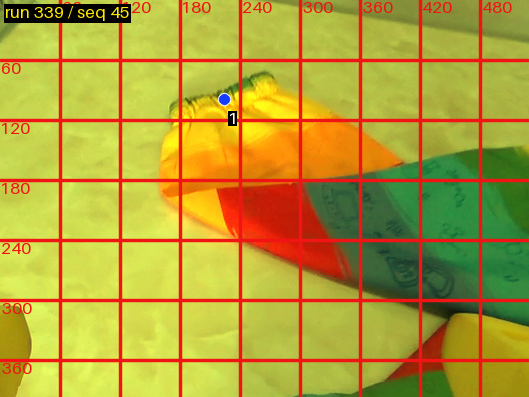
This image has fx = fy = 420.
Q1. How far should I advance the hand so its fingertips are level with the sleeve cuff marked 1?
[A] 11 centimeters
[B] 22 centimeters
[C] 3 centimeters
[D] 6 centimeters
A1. [B] 22 centimeters

